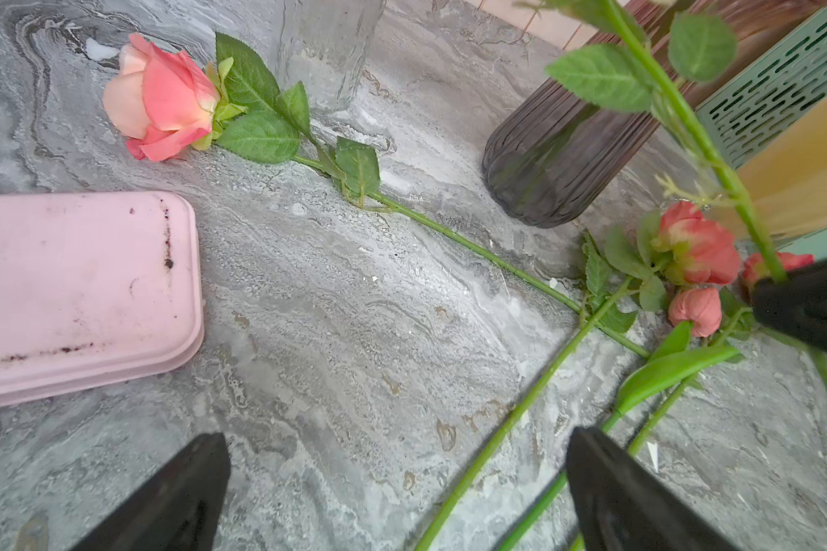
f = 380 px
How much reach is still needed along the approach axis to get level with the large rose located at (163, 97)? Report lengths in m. 0.166 meters
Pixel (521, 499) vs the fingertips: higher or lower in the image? lower
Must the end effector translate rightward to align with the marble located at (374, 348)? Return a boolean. false
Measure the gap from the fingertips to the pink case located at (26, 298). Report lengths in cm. 18.0 centimeters
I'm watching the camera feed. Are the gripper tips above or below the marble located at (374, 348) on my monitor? below
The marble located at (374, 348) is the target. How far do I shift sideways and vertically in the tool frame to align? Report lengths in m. left 0.014 meters and down 0.084 meters
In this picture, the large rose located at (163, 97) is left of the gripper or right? left
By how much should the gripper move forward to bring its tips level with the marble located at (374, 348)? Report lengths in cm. 12.0 centimeters
